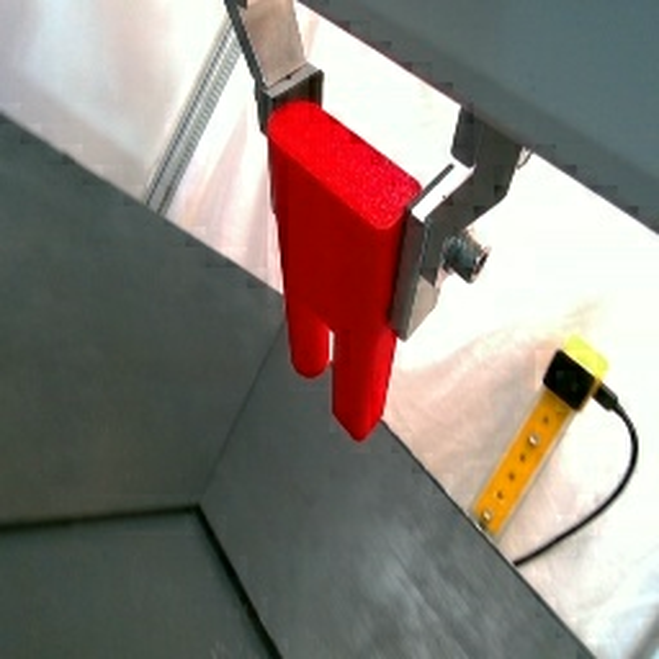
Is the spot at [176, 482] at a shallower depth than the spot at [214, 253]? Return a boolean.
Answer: true
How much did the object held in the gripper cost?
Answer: The photo doesn't show what the held object cost, so I can't tell.
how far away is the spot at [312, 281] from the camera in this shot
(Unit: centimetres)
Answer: 14.1
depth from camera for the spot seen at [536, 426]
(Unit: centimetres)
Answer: 43.6
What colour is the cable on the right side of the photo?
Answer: The cable is black.
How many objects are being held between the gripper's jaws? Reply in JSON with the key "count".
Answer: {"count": 1}
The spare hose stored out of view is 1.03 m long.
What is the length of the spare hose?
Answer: The spare hose is 1.03 m long.
